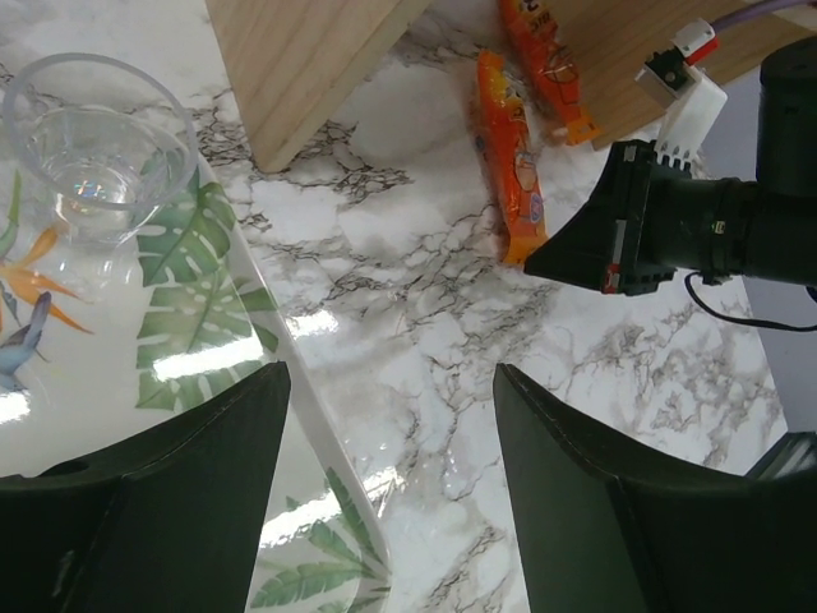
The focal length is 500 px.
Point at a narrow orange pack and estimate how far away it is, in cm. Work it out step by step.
Position in the image: (503, 137)
Endpoints: (485, 51), (527, 256)
Size in the image = sqrt((527 - 485)**2 + (256 - 51)**2) = 209 px
True size ~ 17.1 cm
Depth = focal length * true size / size in the image = 500 * 17.1 / 209 = 40.9 cm
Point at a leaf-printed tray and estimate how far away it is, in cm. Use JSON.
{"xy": [120, 339], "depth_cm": 23.9}
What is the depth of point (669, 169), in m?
0.31
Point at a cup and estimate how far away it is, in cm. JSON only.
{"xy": [104, 146], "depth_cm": 24.4}
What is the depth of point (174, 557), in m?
0.08
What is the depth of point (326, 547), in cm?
27.9
